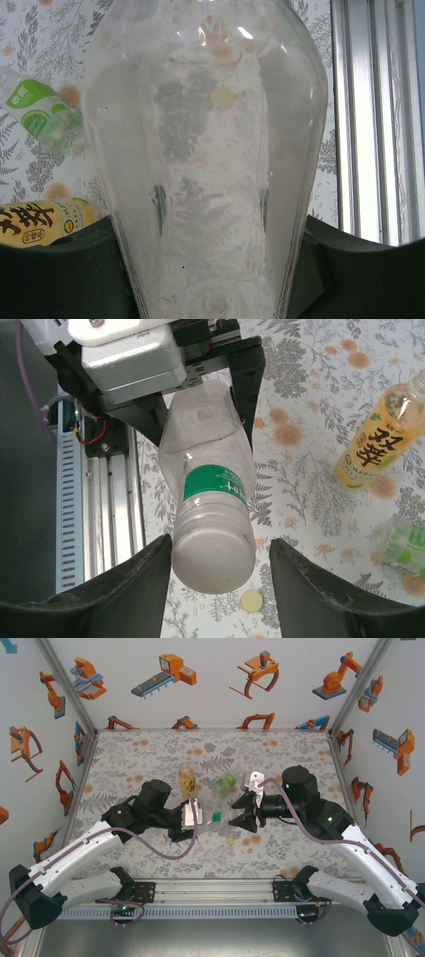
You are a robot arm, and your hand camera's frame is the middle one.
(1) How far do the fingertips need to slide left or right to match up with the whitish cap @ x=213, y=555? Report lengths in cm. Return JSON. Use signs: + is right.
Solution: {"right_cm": -0.3}
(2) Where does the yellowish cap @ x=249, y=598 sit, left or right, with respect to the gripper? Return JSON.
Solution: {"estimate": "right"}
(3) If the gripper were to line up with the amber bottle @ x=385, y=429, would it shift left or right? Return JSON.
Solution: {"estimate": "right"}
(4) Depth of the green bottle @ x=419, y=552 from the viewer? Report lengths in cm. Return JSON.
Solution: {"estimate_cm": 38.8}
